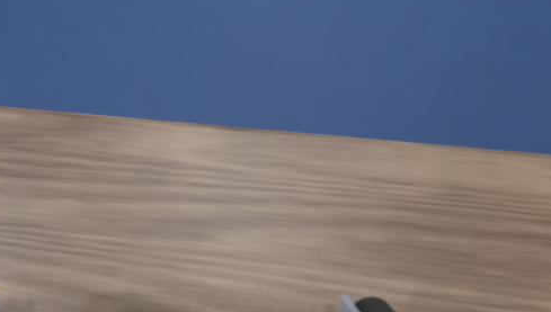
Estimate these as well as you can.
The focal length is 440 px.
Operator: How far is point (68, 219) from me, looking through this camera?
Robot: Roughly 14.1 centimetres
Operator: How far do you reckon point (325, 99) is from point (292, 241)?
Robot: Roughly 80.6 centimetres
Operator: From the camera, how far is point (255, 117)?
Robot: Roughly 91.1 centimetres
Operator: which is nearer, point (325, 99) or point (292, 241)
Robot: Point (292, 241)
